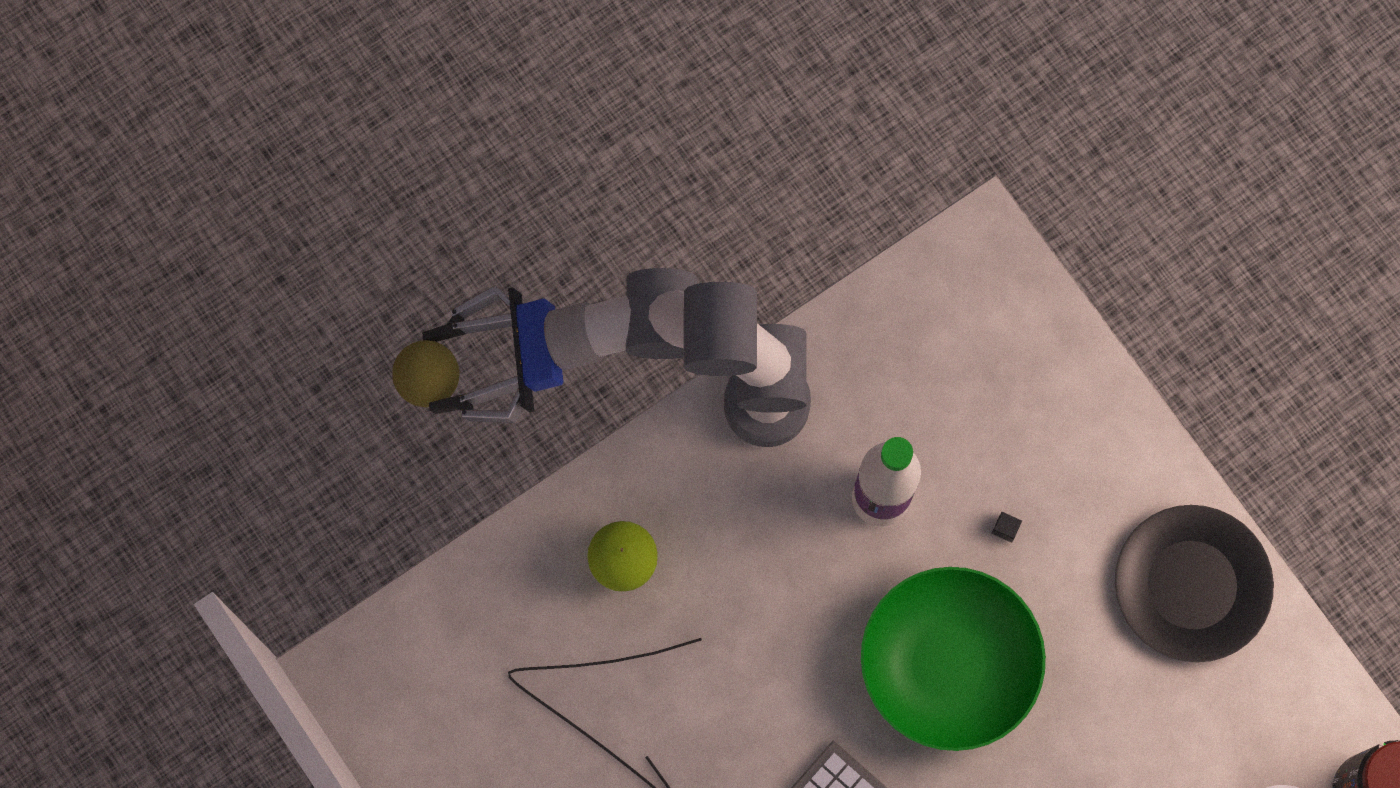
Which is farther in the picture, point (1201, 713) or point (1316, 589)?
point (1316, 589)

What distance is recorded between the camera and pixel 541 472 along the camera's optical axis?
386.9 cm

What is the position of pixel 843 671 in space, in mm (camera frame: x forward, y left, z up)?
(2959, -146, -283)

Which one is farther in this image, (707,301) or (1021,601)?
(1021,601)

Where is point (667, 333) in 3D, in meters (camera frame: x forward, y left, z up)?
(2.749, 0.031, 0.057)

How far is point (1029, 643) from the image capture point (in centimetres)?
293.8

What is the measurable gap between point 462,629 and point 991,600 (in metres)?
0.540

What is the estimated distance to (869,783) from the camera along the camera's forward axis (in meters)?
2.919

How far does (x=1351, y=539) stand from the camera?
3858 mm

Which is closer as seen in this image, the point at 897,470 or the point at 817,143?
the point at 897,470

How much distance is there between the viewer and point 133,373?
153.36 inches

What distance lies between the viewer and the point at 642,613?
2.970m

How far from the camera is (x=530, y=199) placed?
395.5 cm

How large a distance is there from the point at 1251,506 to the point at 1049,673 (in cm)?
99.2

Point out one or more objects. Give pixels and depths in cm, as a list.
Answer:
- ball [425,373]: 285.1 cm

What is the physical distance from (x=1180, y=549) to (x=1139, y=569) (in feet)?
0.162

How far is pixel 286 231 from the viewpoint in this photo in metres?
3.942

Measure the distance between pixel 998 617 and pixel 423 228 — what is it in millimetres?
1281
